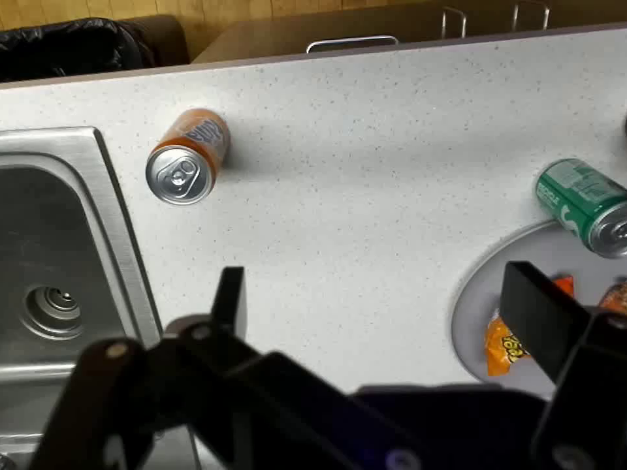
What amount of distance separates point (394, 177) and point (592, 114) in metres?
0.188

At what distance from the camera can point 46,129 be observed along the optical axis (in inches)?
18.24

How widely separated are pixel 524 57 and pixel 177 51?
0.896 m

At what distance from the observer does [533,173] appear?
0.492m

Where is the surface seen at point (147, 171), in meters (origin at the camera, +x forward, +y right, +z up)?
(0.386, -0.137, 0.052)

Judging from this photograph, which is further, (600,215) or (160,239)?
(160,239)

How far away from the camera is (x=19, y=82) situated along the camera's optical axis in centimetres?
45.5

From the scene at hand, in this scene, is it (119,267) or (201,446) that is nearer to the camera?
(119,267)

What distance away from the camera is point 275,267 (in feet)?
1.770

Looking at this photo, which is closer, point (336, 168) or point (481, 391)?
point (481, 391)

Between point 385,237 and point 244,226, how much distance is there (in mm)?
153

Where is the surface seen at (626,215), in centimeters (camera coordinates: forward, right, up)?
(41.0, 25.5, 1.6)

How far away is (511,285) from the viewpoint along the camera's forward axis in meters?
0.158

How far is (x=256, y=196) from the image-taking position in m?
0.497

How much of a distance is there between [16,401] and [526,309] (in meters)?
0.802

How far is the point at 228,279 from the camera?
0.477 ft

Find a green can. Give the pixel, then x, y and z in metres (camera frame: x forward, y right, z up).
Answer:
(597, 205), at (0.415, 0.235, 0.024)

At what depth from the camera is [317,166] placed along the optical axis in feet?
1.585
